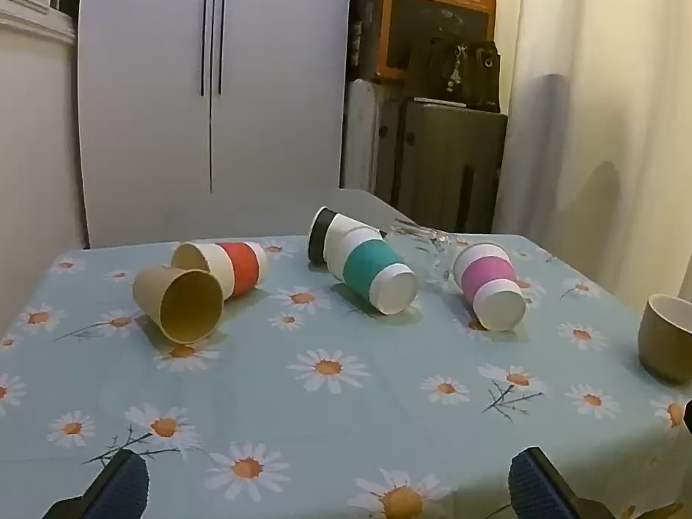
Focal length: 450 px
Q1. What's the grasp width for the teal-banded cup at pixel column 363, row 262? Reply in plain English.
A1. Something like 2.3 in.

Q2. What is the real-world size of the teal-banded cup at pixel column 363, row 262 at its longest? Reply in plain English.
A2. Probably 4.3 in.

